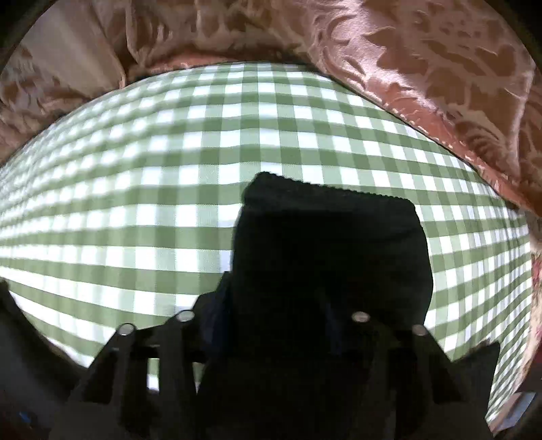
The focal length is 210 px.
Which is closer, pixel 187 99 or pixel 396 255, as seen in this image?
pixel 396 255

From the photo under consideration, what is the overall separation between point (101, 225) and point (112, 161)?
5.7cm

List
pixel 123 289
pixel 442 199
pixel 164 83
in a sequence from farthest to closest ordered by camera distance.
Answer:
pixel 164 83 > pixel 442 199 > pixel 123 289

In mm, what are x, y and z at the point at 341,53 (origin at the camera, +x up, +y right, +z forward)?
(162, 67, 136)

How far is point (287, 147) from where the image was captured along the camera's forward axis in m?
0.143

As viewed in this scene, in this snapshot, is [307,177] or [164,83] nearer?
[307,177]

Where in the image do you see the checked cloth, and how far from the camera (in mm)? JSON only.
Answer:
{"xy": [134, 210], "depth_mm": 123}

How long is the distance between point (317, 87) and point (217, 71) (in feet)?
0.337

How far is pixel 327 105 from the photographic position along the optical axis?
15.8 centimetres

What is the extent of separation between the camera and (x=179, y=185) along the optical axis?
13.0 cm

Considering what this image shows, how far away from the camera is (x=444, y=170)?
15.0 centimetres

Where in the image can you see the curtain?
[423,67]

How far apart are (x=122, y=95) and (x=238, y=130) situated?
170 millimetres

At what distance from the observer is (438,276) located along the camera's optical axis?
121 millimetres

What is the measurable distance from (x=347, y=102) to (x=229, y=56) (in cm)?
15.6

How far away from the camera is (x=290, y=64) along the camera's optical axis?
0.173 meters

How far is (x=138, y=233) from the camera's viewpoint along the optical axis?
0.119 metres

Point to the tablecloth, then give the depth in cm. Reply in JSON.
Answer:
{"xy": [134, 189], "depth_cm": 12.7}

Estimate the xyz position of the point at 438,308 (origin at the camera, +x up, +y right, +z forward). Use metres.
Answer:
(-0.063, 0.131, 0.113)

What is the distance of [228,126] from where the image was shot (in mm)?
144
